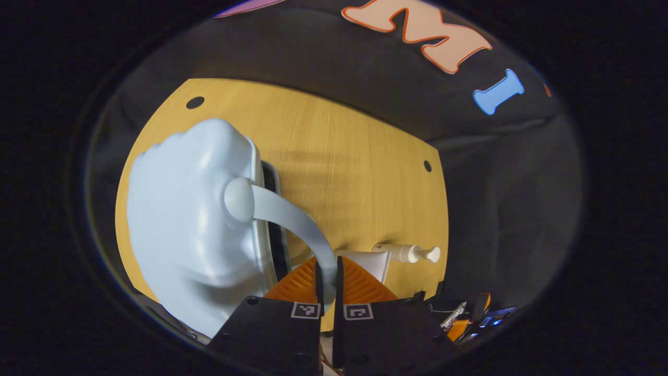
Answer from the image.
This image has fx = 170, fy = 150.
Taking depth into account, point (244, 278) and point (360, 234) are 31.3 cm apart.
Depth-wise, point (360, 234) exceeds point (251, 291) by 28.2 cm.
The camera depth at point (244, 278) is 9.0 cm.
Measured point to point, point (458, 230) and point (338, 296) are 80.0 cm apart.
From where the picture was taken, point (338, 296) is about 7.8 cm away.
